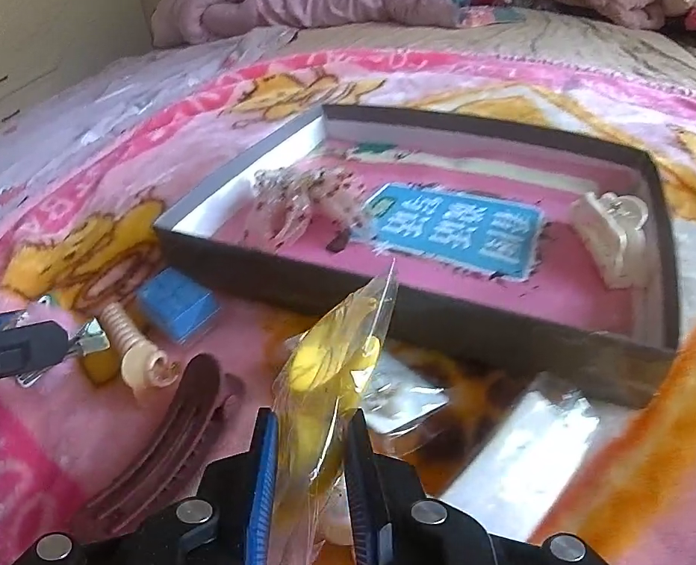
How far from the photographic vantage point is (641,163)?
304mm

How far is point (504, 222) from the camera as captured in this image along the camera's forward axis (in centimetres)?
29.4

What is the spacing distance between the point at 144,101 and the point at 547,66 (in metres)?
0.699

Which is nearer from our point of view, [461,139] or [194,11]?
[461,139]

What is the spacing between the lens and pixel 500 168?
35.7cm

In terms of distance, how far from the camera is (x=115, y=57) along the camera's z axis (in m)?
2.316

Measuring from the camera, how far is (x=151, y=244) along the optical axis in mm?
335

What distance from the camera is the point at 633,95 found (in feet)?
1.784

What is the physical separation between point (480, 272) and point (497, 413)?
0.096 meters

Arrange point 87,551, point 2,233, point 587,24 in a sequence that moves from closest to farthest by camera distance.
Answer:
point 87,551, point 2,233, point 587,24

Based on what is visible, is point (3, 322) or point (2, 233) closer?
point (3, 322)

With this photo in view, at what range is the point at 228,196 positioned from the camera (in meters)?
0.336

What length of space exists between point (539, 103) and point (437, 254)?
1.165 ft

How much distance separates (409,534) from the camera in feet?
0.230

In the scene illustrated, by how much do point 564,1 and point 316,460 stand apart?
5.894 ft

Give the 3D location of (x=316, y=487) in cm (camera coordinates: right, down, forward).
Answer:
(-0.7, 5.1, 10.7)

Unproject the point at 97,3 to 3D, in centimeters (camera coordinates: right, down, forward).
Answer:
(-143.3, -170.4, 205.8)

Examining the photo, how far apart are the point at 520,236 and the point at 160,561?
274 millimetres

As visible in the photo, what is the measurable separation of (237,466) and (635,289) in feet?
0.811

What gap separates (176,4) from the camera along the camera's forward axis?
1.384 meters

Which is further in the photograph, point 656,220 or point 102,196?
point 102,196

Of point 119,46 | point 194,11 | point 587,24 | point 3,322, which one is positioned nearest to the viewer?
point 3,322

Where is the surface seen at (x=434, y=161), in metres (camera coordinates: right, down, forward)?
(0.074, -0.103, 0.376)
